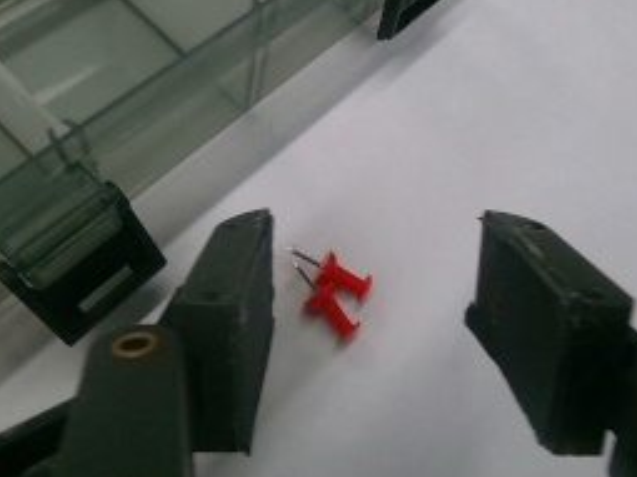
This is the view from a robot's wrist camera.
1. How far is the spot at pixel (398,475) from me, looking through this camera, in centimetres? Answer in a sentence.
Seen from the camera, the spot at pixel (398,475) lies at a depth of 12.4 cm.
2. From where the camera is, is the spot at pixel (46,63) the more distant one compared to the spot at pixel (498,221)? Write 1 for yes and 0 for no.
1
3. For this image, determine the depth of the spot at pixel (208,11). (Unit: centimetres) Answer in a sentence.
In camera coordinates, the spot at pixel (208,11) has a depth of 12.8 cm.
